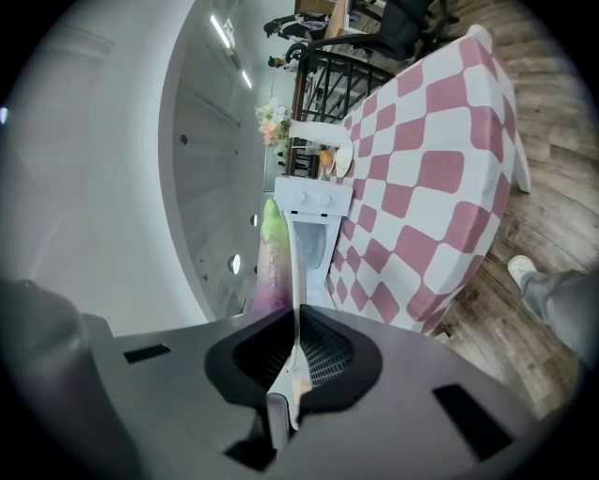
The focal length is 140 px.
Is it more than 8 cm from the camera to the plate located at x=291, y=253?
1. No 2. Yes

2

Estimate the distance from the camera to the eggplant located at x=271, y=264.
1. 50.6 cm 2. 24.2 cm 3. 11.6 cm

3

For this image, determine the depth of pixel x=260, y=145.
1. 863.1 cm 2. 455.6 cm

2

